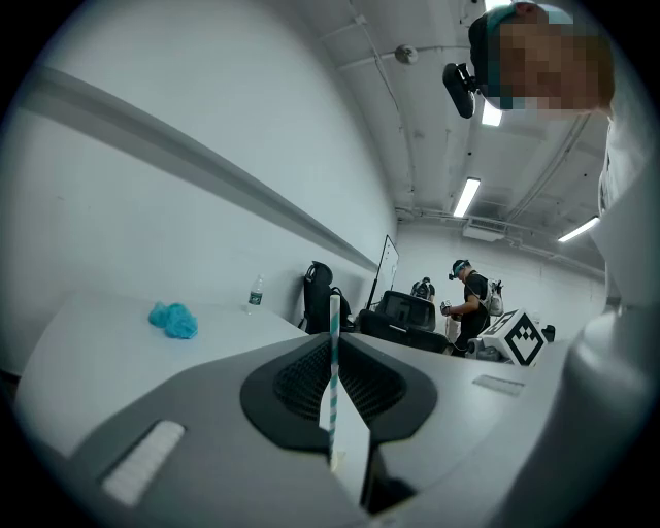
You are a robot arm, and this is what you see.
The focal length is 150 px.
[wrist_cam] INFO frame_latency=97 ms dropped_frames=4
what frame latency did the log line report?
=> The log line reports a frame latency of 97 ms.
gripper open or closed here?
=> It looks closed, or nearly so, around the striped straw.
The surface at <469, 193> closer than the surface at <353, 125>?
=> no
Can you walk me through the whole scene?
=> A fisheye view looks past a gripper with a striped straw standing upright in the middle, over white tables in a white-walled room. A crumpled blue item and a water bottle sit on the left, with a black backpack and office chair further back. People wearing head-mounted gear are around, one close at the upper right with a blurred face and others in the background.
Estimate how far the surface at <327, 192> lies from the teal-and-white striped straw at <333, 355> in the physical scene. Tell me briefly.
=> Estimated: 1.46 meters.
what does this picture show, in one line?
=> It's a wide fisheye shot from a gripper camera, with a striped straw in front and people wearing head-mounted gear in a white room with tables.
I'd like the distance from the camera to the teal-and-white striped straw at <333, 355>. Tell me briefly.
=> The teal-and-white striped straw at <333, 355> sits about 0.10 meters away.
